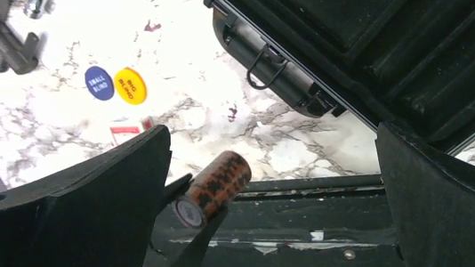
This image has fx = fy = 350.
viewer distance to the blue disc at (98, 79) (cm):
45.5
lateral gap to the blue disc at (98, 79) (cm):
left 24.2
